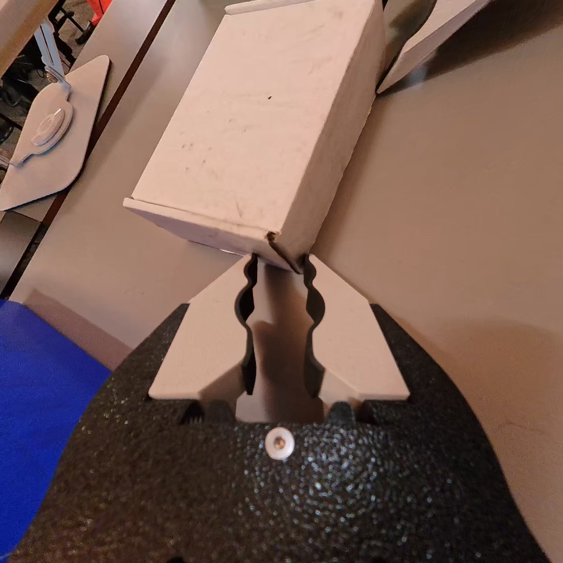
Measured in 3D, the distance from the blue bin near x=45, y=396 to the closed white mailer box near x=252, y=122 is 17.8 cm.
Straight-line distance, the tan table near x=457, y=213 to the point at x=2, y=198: 51.9 cm.
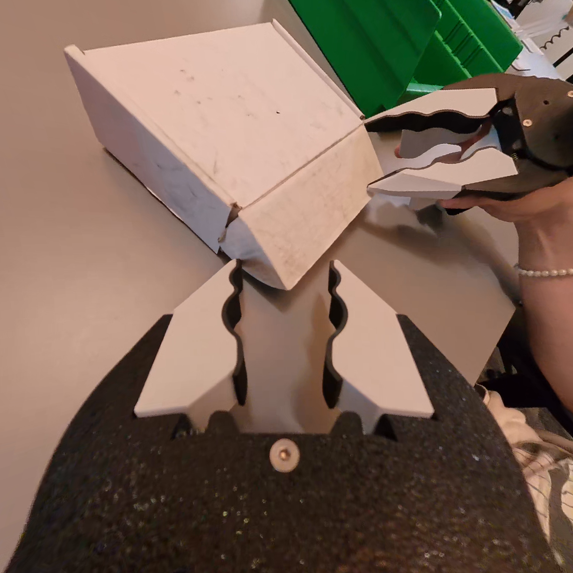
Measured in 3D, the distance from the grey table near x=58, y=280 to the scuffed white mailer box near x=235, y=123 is 12.8 cm.
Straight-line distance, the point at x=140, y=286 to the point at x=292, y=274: 8.8 cm.
